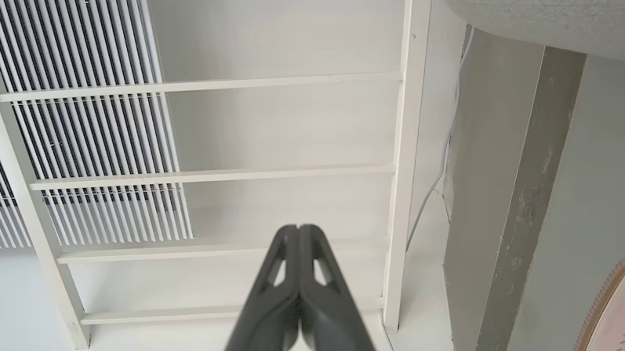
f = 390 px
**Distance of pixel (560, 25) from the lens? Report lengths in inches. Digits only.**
10

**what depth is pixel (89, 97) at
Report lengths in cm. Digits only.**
81

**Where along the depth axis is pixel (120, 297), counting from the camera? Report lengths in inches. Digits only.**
41

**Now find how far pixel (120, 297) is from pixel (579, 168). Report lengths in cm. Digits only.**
111

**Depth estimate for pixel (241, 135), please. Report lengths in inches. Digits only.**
41

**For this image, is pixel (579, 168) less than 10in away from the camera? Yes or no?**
no

